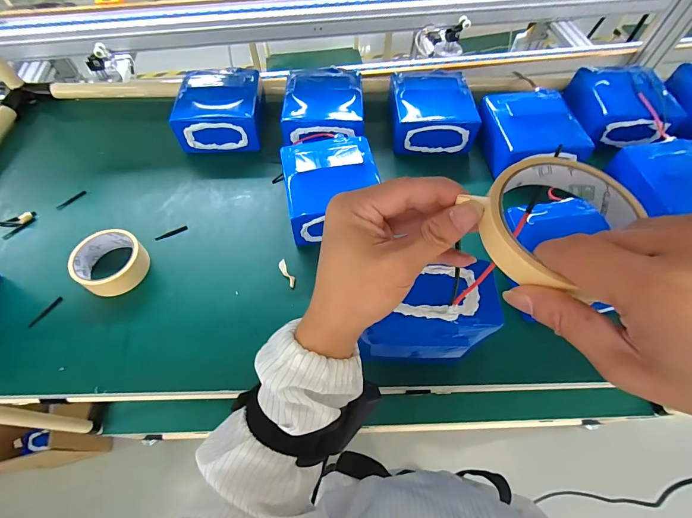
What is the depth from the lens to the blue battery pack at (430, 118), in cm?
63.4
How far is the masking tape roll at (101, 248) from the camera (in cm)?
50.4
